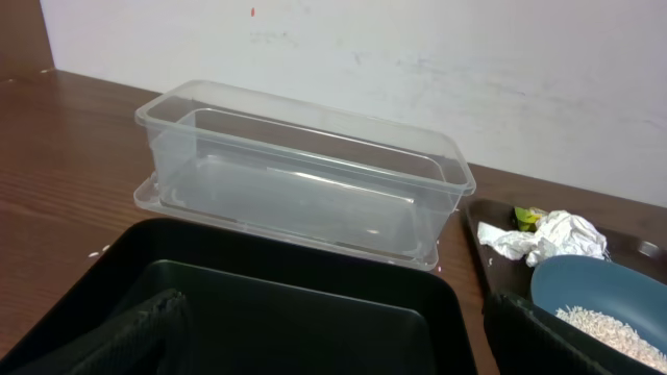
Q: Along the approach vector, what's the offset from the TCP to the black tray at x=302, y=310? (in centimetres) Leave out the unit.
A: 13.6
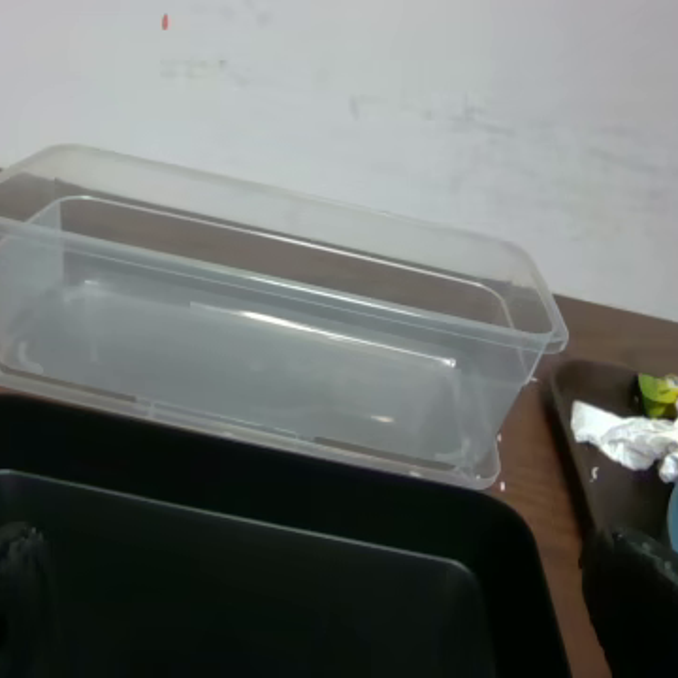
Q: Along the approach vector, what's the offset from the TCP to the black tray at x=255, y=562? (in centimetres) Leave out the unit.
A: 13.6
